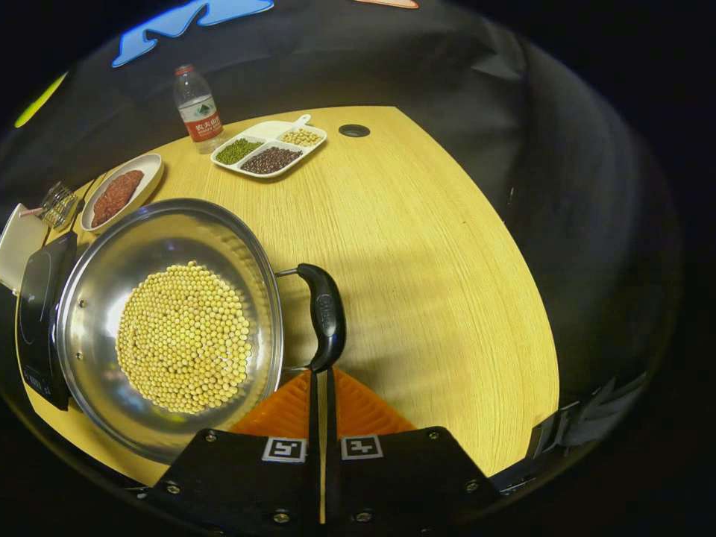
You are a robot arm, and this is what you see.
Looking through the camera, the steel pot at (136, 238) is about 169 millimetres away.
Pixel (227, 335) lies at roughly 177 millimetres from the camera.
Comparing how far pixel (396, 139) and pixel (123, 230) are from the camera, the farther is pixel (396, 139).
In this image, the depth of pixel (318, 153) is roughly 311 millimetres.
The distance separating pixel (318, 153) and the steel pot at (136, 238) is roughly 275 millimetres.
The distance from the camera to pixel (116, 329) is 152 millimetres.
